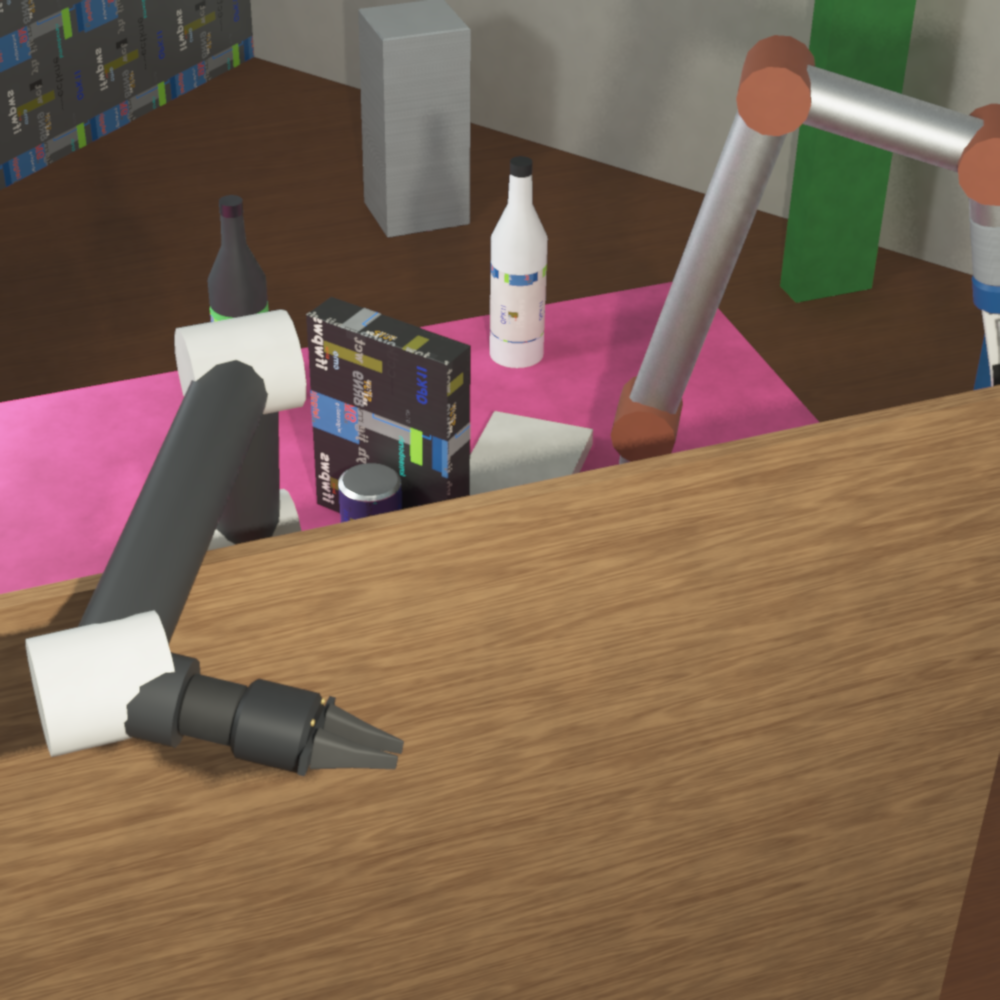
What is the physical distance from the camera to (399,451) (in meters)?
2.225

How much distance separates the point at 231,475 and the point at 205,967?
0.601 meters

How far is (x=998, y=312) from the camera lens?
6.626 feet

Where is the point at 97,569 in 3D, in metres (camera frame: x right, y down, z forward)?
(-0.486, 0.084, 2.249)

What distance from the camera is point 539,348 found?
2.622m

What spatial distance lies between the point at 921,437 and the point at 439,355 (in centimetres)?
55.5

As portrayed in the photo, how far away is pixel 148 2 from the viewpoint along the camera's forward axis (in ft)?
16.722

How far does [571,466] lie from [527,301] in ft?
0.955

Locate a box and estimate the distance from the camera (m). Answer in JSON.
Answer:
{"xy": [388, 403], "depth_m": 2.193}

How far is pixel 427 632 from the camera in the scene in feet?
5.969

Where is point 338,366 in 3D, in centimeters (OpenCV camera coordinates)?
(-19.1, -15.8, 220.7)

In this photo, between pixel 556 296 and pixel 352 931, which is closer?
pixel 352 931

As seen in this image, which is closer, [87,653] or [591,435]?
[87,653]

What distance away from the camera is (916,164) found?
14.834ft

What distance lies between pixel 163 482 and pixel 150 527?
57 mm

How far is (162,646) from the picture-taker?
1.491 metres

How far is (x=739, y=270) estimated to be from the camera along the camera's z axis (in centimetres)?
458.8
